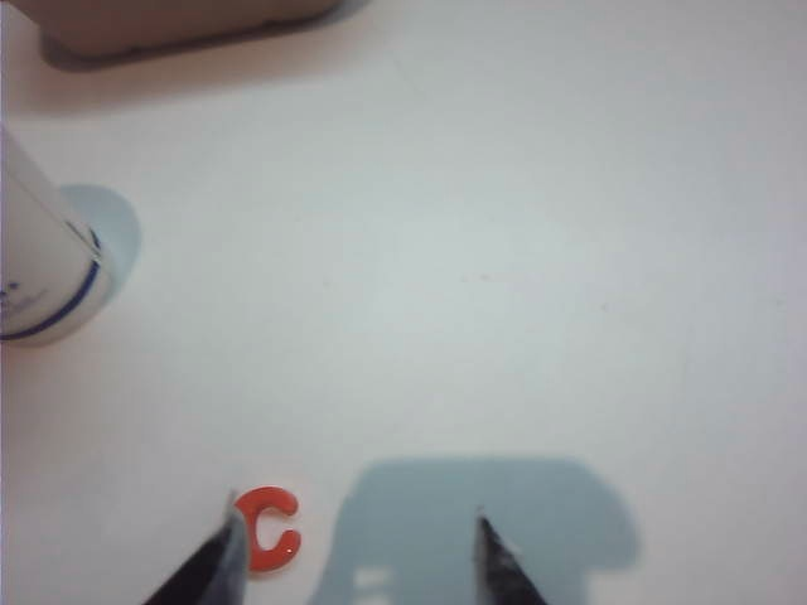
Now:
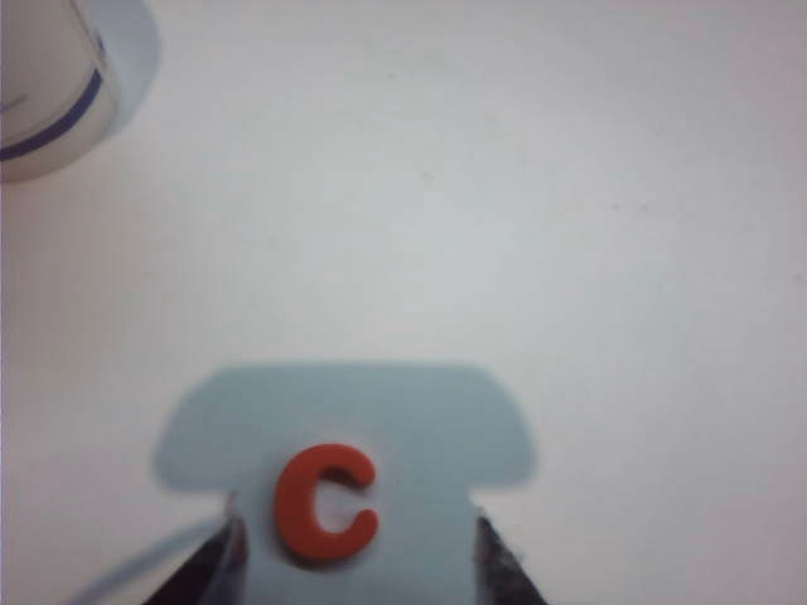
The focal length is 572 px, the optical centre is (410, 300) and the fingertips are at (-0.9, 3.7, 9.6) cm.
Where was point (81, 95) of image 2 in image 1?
[82, 281]
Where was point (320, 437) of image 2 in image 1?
[261, 484]
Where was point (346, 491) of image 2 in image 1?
[277, 519]
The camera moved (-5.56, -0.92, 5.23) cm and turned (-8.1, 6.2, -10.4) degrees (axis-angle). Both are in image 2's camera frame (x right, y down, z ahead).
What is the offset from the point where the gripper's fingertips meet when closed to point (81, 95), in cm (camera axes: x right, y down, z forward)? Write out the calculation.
Match in image 1: (82, 281)
Lens distortion: small
With the camera's turn undone = (82, 281) rotated by (8.1, -6.2, 10.4) degrees = (3, 124)
Parallax in x = 3 - 81 = -78 px
Pixels from centre = 3 - 410 = -407 px
Depth = (focal length · move right - pixels from centre · move ahead) / parallax = (572 · (-5.56) - (-407) · 5.23) / (-78) = (-3180.32 - (-2128.61)) / (-78) = -1051.71 / (-78) = 13.5 cm
Right of the camera = (x - centre x) · depth / focal length = (81 - 410) · 13.5 / 572 = -7.8 cm
Down from the camera = (y - centre y) · depth / focal length = (95 - 300) · 13.5 / 572 = -4.8 cm
From the fingertips = (right, down, depth) - fingertips = (-7.8, -4.8, 13.5) - (-0.9, 3.7, 9.6) = (-6.9, -8.5, 3.9) cm
Would closing now pinch that exact spot? no
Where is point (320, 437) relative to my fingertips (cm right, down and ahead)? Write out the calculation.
Match in image 1: (261, 484)
Lens distortion: small
With the camera's turn undone = (261, 484) rotated by (8.1, -6.2, 10.4) degrees = (175, 368)
Parallax in x = 175 - 320 = -145 px
Pixels from centre = 175 - 410 = -235 px
Depth = (focal length · move right - pixels from centre · move ahead) / parallax = (572 · (-5.56) - (-235) · 5.23) / (-145) = (-3180.32 - (-1229.05)) / (-145) = -1951.27 / (-145) = 13.5 cm
Right of the camera = (x - centre x) · depth / focal length = (320 - 410) · 13.5 / 572 = -2.1 cm
Down from the camera = (y - centre y) · depth / focal length = (437 - 300) · 13.5 / 572 = 3.2 cm
From the fingertips = (right, down, depth) - fingertips = (-2.1, 3.2, 13.5) - (-0.9, 3.7, 9.6) = (-1.2, -0.5, 3.9) cm
Would closing now pinch that exact spot? no
